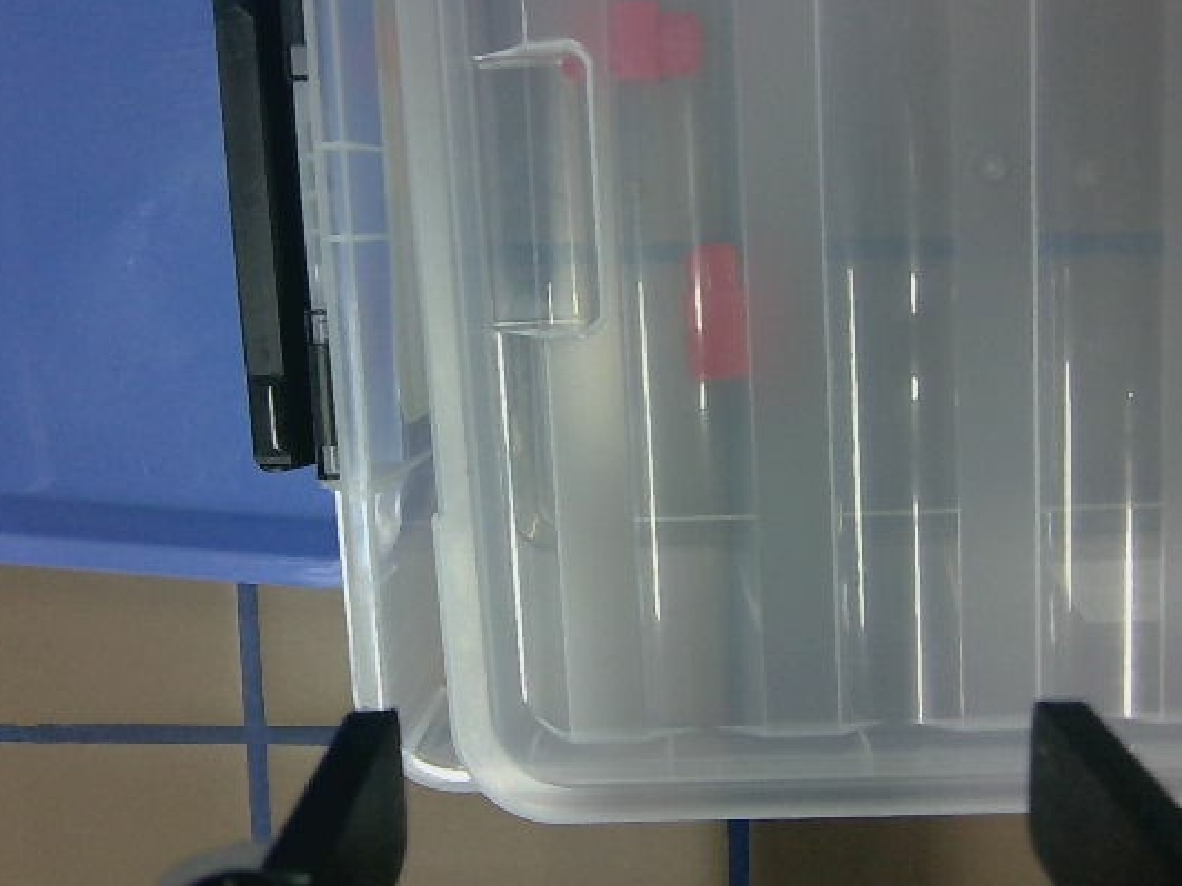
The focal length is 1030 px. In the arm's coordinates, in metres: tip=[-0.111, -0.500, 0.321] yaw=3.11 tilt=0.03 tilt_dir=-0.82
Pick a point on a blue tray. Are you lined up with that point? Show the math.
Blue tray: pixel (78, 407)
Where the gripper would land: (677, 417)
Error right in the image ~ -0.285 m
Error up in the image ~ 0.008 m
Image right, in the arm's axes = (cos(yaw), sin(yaw)) = (cos(3.11), sin(3.11)) = (-1.000, 0.032)
Image up, in the arm's axes = (-sin(yaw), cos(yaw)) = (-0.032, -1.000)
Move = error right * image right + error up * image up = -0.285 * (-1.000, 0.032) + 0.008 * (-0.032, -1.000) = (0.285, -0.017) m
New position = tip + move = (-0.111, -0.500) + (0.285, -0.017) = (0.174, -0.517) m
Length of the move = sqrt(0.285**2 + (-0.017)**2) = 0.286 m
Lined up (within 0.02 m)? 0.286 >= 0.02, so no
